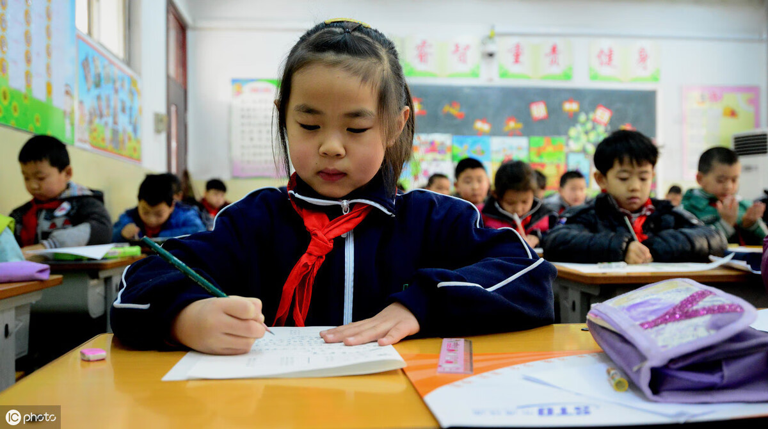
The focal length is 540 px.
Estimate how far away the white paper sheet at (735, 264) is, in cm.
166.5
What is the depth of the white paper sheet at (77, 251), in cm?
186.4
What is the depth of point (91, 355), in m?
0.638
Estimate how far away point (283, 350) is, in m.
0.590
